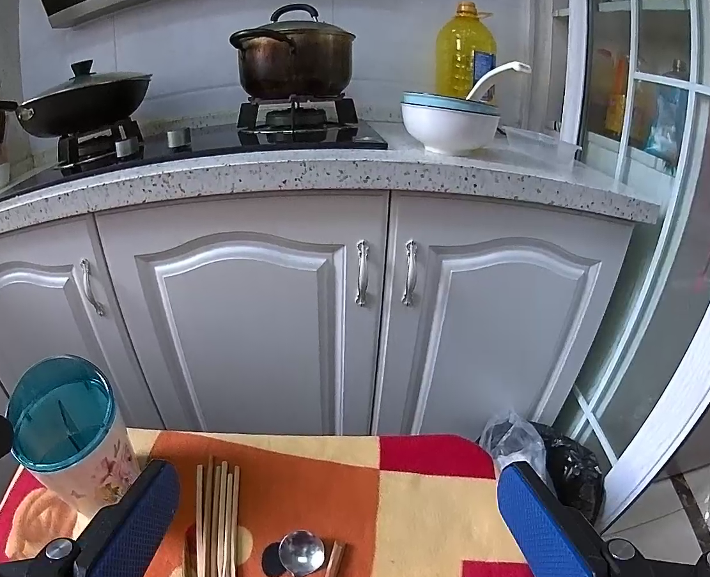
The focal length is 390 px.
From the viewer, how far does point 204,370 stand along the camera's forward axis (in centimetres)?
66.0

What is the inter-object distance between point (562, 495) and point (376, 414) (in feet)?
1.453

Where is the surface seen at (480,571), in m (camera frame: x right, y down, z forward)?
(0.120, 0.248, 0.275)

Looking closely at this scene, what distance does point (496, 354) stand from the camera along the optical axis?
685 millimetres

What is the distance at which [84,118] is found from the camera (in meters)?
0.593

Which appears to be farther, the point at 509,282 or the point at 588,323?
the point at 588,323

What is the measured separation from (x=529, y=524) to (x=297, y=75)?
71.1 cm

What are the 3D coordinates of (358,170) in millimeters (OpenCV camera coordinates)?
(5, -150, 485)

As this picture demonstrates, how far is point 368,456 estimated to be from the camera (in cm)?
39.1

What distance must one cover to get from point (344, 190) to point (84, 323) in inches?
19.96

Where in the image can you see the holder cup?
[70, 445]

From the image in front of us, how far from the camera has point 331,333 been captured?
2.102ft

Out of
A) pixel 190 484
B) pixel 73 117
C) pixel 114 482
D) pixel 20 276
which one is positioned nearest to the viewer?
pixel 114 482

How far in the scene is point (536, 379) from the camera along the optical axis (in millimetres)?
729

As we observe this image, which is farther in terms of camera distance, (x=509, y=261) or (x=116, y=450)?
(x=509, y=261)

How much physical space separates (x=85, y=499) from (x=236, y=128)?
75.5cm

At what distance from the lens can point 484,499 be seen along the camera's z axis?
345mm

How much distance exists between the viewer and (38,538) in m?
0.250
